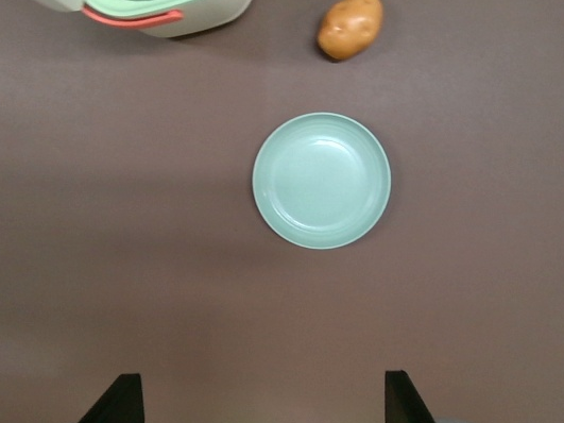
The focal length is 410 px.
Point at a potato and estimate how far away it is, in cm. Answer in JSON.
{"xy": [351, 24], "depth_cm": 51.6}
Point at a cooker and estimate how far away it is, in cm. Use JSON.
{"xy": [157, 1], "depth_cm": 43.2}
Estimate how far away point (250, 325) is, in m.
0.672
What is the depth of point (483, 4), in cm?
54.4
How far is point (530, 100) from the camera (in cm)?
57.0
